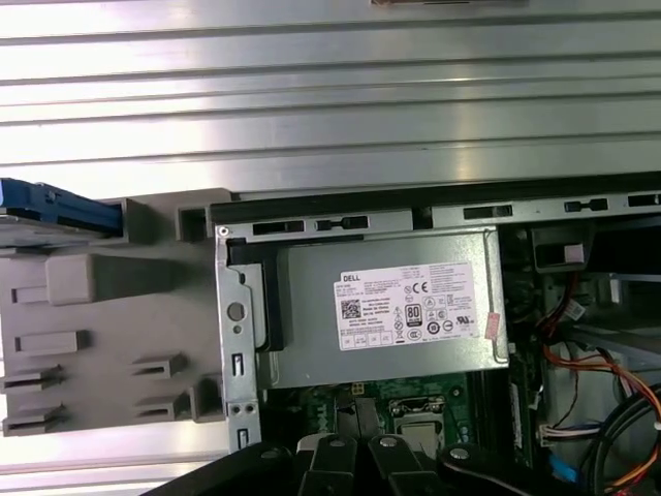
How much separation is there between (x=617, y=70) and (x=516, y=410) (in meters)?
0.337

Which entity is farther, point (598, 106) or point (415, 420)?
point (598, 106)

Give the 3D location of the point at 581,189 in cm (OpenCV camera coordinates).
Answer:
(13.5, -3.4, 21.8)

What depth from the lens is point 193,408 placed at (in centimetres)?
33.1

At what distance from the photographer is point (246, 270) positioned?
210mm

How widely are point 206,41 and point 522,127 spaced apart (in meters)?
0.313

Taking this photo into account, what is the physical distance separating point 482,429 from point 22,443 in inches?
16.37

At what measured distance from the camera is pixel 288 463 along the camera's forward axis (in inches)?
4.09

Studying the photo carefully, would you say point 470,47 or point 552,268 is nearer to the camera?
point 552,268

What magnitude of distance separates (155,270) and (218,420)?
0.445 ft

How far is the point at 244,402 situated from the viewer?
0.674 feet

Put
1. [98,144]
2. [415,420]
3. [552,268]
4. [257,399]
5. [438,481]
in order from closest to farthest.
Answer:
[438,481] < [257,399] < [552,268] < [415,420] < [98,144]

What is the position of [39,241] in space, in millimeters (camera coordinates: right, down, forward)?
(-230, -9, 319)

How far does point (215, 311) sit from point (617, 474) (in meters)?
0.391

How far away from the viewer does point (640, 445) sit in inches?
14.54

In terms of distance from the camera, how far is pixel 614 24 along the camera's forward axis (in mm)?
395

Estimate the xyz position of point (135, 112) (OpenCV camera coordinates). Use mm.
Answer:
(-184, -133, 382)

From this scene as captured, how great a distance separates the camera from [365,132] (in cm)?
38.7

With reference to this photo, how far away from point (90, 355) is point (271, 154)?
24.6 cm

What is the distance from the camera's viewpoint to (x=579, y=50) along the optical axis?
0.393 m

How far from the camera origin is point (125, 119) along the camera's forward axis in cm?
38.2

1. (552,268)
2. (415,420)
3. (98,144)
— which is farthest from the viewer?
(98,144)

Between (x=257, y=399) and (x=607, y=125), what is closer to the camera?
(x=257, y=399)
